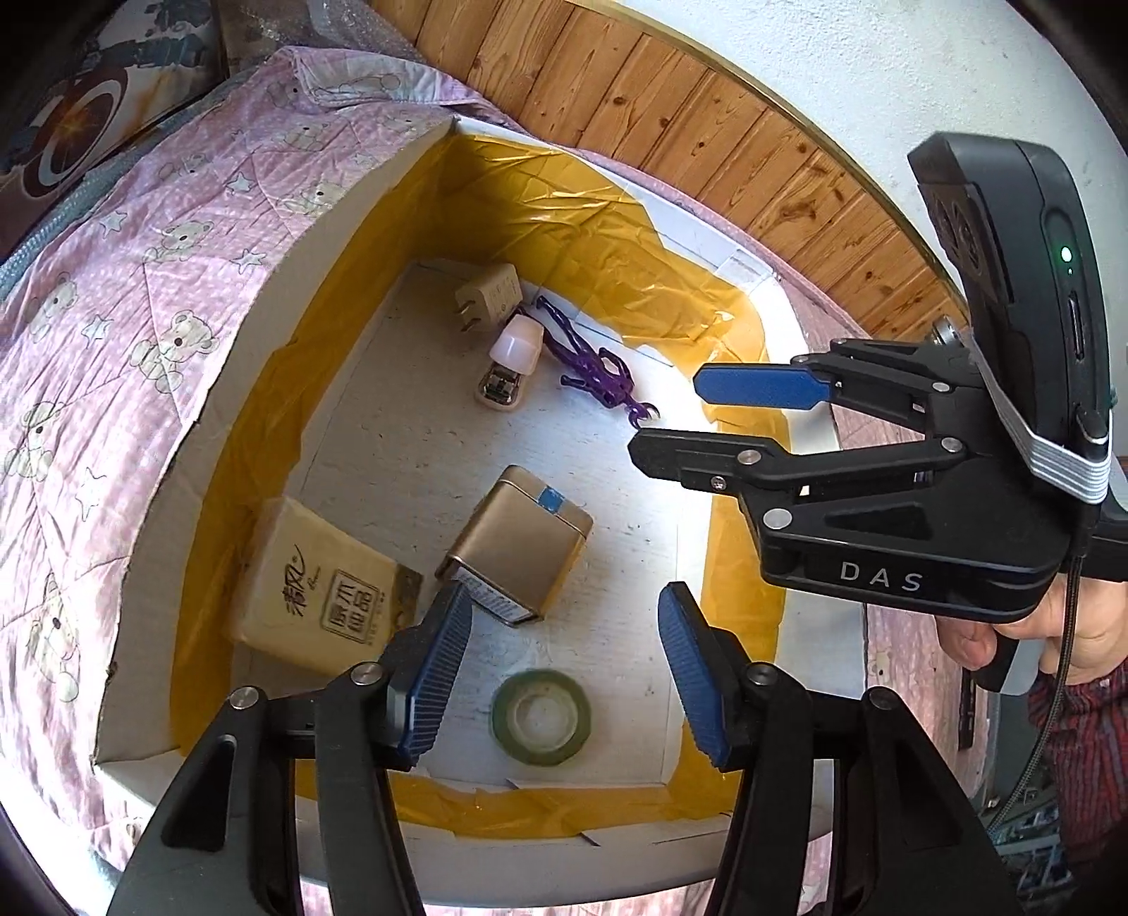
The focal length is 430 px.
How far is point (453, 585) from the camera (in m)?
0.115
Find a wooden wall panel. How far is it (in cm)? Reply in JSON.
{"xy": [704, 141], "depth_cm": 42.6}
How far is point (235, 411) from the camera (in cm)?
10.1
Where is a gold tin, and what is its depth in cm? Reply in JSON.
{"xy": [519, 543], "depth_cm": 17.2}
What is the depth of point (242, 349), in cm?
9.1
